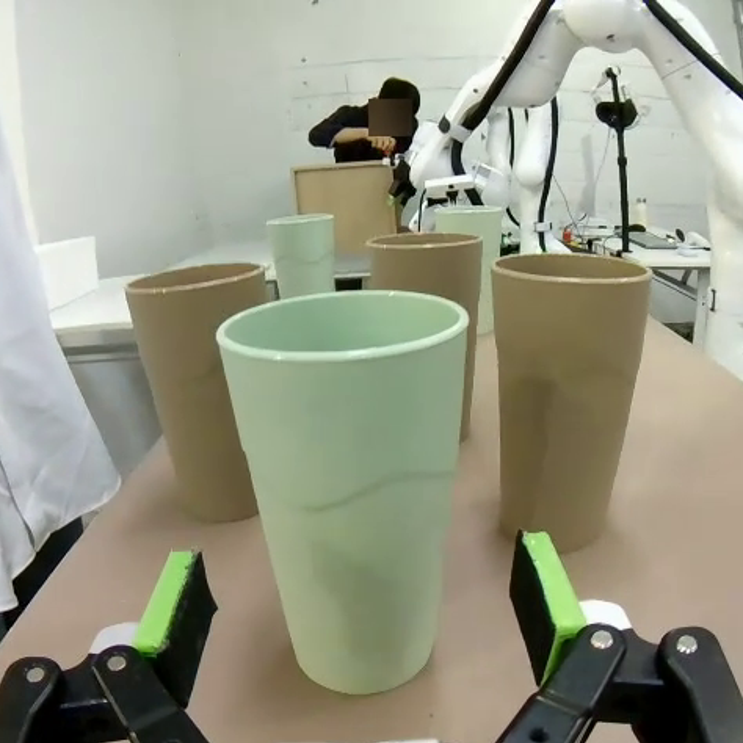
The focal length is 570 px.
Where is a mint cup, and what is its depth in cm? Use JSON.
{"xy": [344, 380], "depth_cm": 16.0}
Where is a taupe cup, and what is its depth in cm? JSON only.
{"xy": [571, 309], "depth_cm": 23.9}
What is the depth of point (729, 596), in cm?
23.0
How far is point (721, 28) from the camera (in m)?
2.44
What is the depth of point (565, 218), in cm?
243.3
